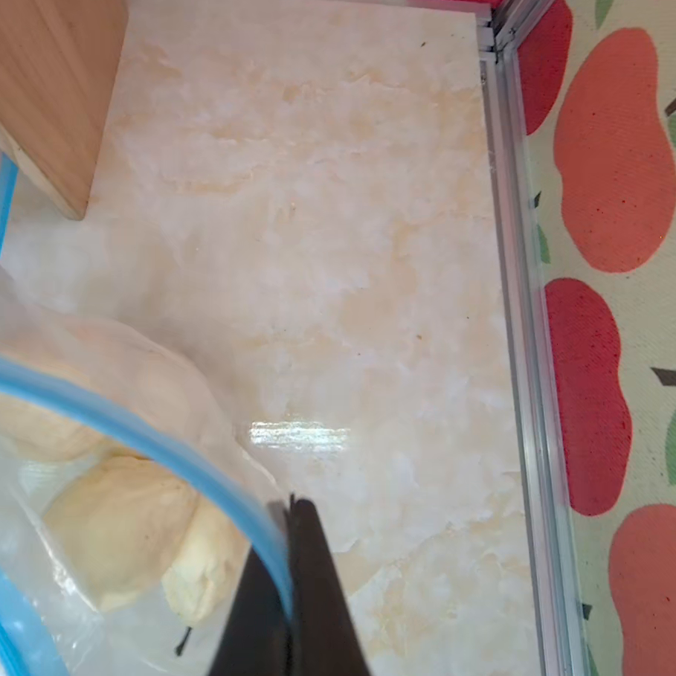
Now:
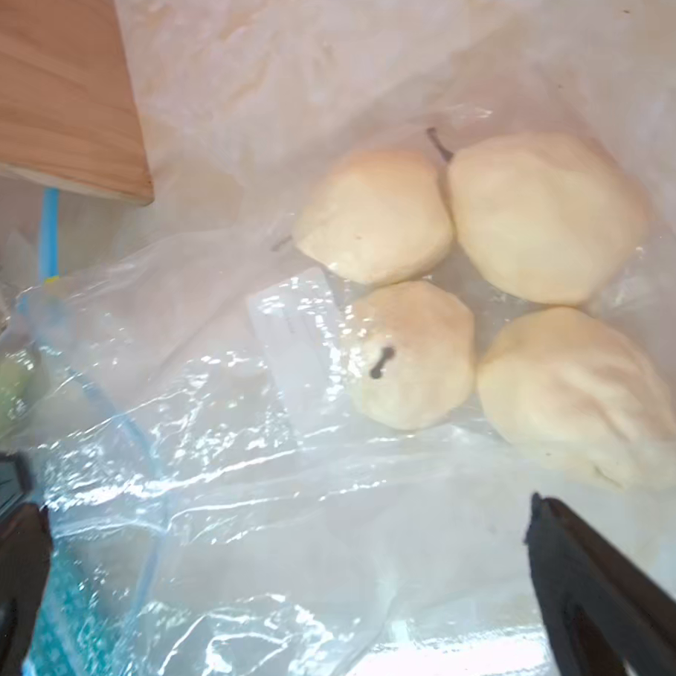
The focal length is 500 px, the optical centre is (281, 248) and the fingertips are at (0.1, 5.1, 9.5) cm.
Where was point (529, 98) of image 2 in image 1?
[401, 334]
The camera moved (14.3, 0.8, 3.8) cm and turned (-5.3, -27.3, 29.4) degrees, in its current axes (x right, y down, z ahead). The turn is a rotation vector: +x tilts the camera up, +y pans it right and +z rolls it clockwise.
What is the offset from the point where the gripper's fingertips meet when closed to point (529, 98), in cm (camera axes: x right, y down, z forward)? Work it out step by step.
Same point in image 1: (401, 334)
Lens distortion: small
With the camera's turn undone = (401, 334) rotated by (5.3, 27.3, -29.4) degrees = (724, 144)
Parallax in x = 724 - 529 = 195 px
Pixels from centre = 724 - 281 = 443 px
Depth = (focal length * move right - pixels from centre * move ahead) / parallax = (500 * 14.3 - 443 * 3.8) / 195 = (7150 - 1683.4) / 195 = 5466.6 / 195 = 28.0 cm
Right of the camera: about 13.9 cm
Down from the camera: about -7.8 cm
Offset = (right, down, depth) - fingertips = (13.9, -7.8, 28.0) - (0.1, 5.1, 9.5) = (13.8, -12.9, 18.5) cm
Between the fingers? no
